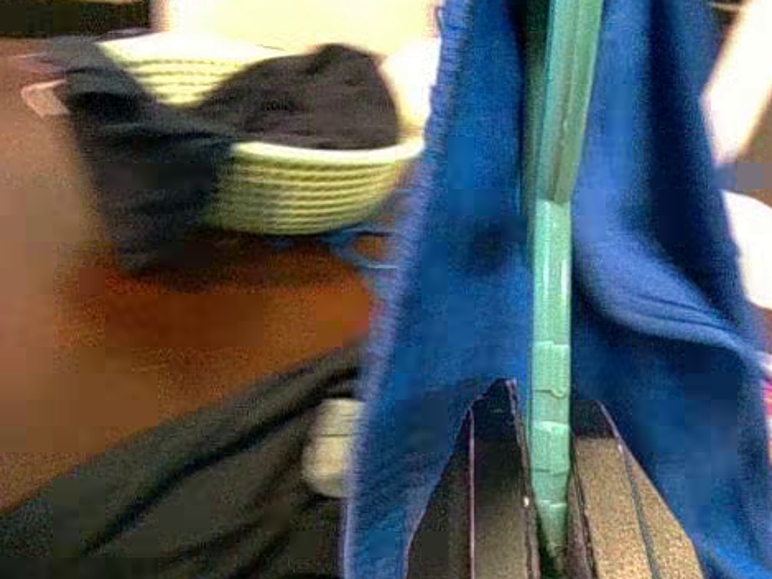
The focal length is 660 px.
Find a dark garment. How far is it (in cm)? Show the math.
Pixel: (330, 81)
Opposite edges: (206, 97), (390, 97)
Size in the image = 390 - 206 = 184 px
Real size ≈ 16.4 cm
Distance from the camera = focal length · real size / size in the image = 660 · 16.4 / 184 = 58.8 cm
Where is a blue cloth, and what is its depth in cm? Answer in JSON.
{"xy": [662, 319], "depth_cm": 11.9}
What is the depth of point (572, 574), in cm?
7.3
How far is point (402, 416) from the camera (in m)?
0.111
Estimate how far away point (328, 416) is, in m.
0.378
